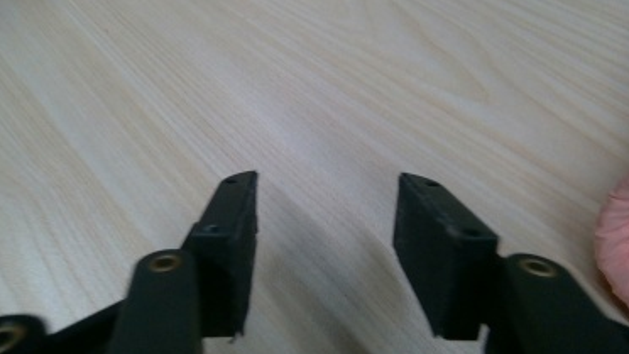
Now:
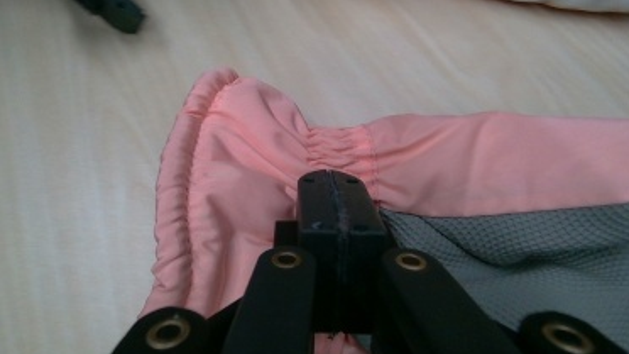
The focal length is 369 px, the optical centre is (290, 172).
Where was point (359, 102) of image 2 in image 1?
[172, 10]
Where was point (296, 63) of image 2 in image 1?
out of view
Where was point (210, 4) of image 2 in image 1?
out of view
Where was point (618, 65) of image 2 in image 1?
out of view
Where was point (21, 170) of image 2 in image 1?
out of view
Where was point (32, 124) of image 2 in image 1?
out of view
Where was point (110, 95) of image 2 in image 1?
out of view
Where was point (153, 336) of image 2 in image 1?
on the gripper
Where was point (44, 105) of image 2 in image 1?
out of view
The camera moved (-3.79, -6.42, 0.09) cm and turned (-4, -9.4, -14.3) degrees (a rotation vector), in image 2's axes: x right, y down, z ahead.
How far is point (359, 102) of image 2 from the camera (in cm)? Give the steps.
In image 1: (172, 10)
Lens distortion: small
With the camera's turn undone = (172, 10) rotated by (4, 9.4, 14.3) degrees = (279, -33)
Shift in y = -33 − 102 = -135 px
Pixels from centre = -33 − 172 = -205 px
Depth = (focal length × move down − pixels from centre × move ahead) / shift = (369 × (-6.42) − (-205) × 0.09) / (-135) = (-2368.98 − (-18.45)) / (-135) = -2350.53 / (-135) = 17.4 cm
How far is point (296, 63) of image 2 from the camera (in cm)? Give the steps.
In image 1: out of view, so can't triangulate
Depth ≈ 18.4 cm
